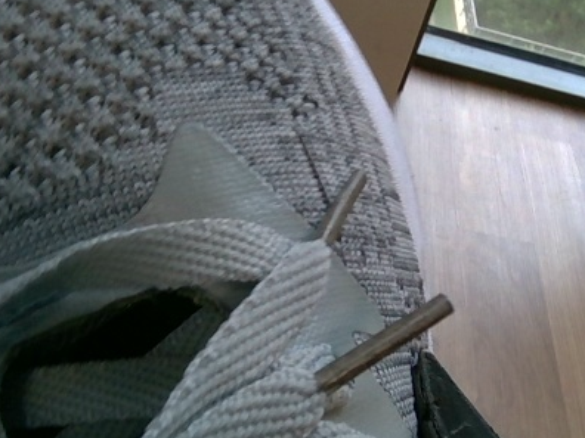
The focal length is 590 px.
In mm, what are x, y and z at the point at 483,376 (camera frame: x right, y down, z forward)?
(218, 181, 645)

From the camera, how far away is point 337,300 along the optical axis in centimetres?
8.0

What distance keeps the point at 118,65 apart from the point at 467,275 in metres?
0.689

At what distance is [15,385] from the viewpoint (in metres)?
0.079

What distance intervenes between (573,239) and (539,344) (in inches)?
7.89

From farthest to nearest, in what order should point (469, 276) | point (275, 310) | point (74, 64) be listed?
point (469, 276)
point (74, 64)
point (275, 310)

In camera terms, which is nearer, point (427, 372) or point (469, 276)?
point (427, 372)

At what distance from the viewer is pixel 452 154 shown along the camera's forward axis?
2.831ft

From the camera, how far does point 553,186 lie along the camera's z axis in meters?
0.863

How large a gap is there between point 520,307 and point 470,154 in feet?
0.866

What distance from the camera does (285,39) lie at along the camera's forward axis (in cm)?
10.0

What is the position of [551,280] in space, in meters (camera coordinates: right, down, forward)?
(0.346, 0.083, 0.750)

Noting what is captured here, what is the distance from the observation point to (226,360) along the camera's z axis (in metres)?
0.067

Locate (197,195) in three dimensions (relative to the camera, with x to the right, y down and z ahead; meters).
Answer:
(-0.013, -0.003, 0.086)

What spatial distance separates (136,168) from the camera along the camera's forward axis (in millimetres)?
89

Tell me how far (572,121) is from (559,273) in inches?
14.06

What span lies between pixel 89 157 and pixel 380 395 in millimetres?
54

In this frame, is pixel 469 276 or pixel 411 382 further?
pixel 469 276

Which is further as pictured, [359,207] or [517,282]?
[517,282]

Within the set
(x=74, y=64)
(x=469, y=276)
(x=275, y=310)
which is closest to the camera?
(x=275, y=310)

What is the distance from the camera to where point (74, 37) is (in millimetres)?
95

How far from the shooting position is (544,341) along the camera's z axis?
2.264ft
